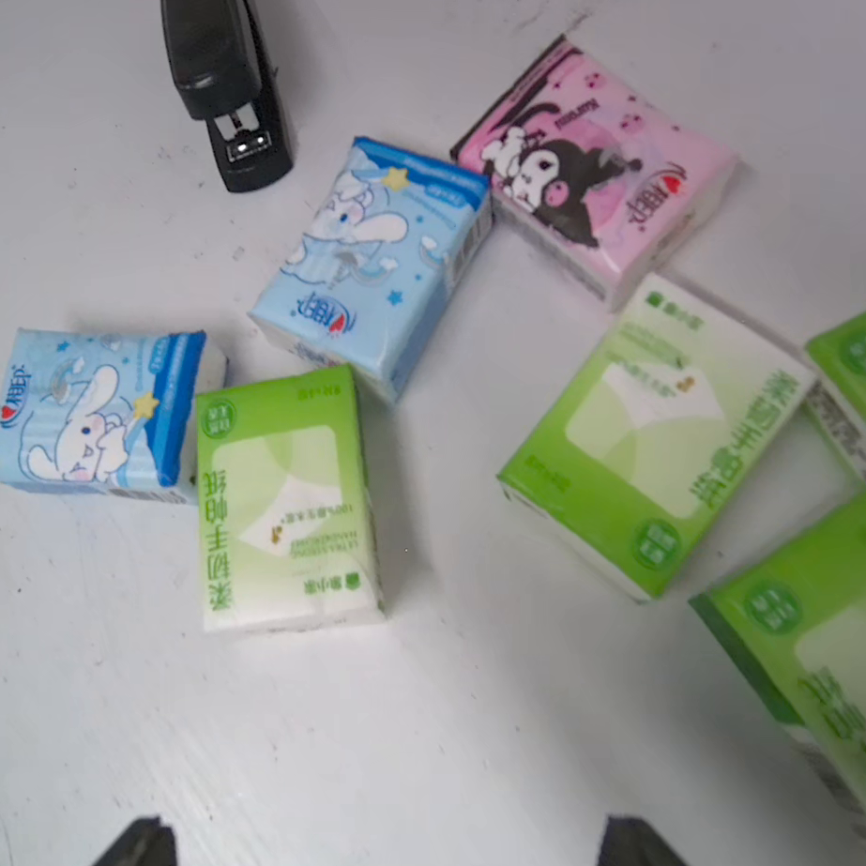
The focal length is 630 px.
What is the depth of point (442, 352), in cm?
22.0
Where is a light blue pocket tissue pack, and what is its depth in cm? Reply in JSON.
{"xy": [354, 298], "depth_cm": 20.0}
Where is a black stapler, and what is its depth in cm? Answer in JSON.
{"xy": [222, 71], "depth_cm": 21.6}
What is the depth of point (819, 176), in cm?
20.9
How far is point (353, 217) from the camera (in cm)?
20.8
